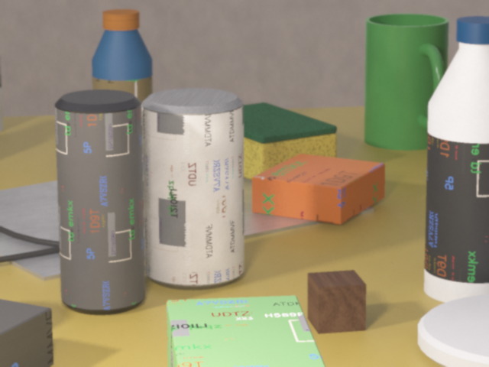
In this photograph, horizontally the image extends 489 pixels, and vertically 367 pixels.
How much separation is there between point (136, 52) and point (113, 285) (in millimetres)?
369

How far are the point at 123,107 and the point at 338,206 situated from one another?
0.857 feet

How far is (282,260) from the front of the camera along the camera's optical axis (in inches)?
45.46

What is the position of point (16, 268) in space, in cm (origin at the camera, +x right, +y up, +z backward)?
(-15.5, -5.8, -113.9)

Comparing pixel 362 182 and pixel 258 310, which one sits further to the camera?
pixel 362 182

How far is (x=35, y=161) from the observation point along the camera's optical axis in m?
1.43

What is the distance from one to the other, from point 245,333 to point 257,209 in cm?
47.5

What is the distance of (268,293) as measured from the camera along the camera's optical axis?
42.69 inches

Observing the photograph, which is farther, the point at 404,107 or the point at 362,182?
the point at 404,107

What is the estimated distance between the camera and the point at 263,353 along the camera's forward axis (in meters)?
0.76

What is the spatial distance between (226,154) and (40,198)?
27.5cm

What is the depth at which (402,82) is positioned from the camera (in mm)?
1449

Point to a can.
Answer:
(193,188)

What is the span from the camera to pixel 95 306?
104.0 centimetres

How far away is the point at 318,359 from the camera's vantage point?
0.75 meters

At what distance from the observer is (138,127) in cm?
103.0

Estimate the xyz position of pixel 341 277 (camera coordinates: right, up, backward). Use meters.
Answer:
(0.059, -0.057, -1.022)

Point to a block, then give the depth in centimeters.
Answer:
[336, 301], 100.7 centimeters

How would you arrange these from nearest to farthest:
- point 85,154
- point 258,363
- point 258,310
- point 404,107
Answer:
point 258,363, point 258,310, point 85,154, point 404,107
